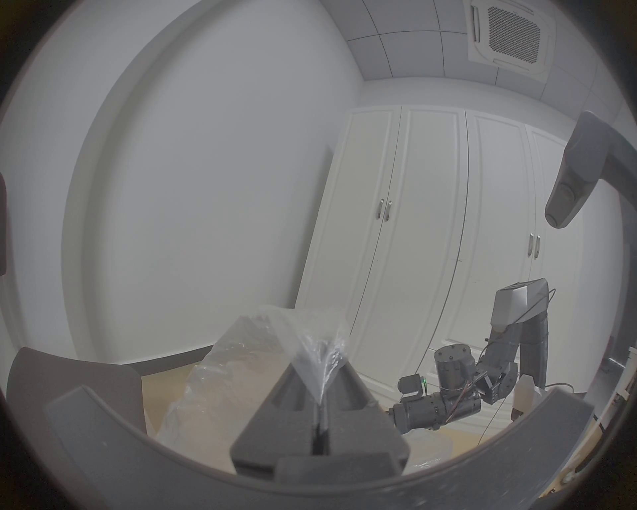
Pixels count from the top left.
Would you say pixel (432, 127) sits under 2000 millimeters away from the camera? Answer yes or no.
Yes.

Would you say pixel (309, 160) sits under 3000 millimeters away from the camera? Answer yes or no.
Yes.

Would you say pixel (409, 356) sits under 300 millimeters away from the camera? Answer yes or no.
No.

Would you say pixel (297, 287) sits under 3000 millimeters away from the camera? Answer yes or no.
Yes.

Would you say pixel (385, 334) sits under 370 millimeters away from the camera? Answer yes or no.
No.

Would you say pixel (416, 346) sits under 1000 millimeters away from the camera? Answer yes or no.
Yes.

